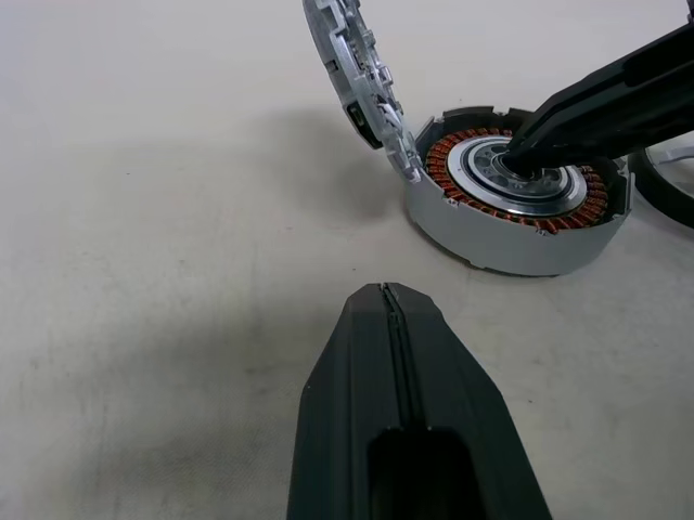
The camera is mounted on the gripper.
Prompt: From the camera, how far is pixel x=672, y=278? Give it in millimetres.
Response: Its depth is about 167 mm.

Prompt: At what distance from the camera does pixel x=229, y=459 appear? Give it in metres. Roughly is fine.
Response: Roughly 0.11 m from the viewpoint.

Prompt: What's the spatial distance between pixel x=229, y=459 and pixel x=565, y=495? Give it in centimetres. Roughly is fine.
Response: Roughly 9 cm.

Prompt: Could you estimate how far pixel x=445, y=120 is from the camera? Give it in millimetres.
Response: Close to 200 mm.

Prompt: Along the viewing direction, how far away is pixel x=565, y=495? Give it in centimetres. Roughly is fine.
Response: Estimated at 11 cm.

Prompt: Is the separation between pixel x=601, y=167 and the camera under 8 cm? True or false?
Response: false

